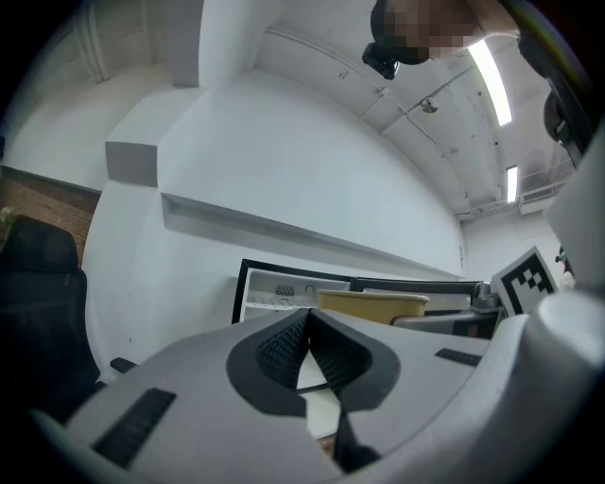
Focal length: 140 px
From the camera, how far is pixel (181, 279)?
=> 24.7 inches
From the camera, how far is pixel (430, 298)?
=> 12.8 inches
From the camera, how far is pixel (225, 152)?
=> 27.0 inches
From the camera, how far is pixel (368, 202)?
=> 42.6 inches
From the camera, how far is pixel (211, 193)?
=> 24.7 inches
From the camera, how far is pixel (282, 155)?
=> 32.8 inches
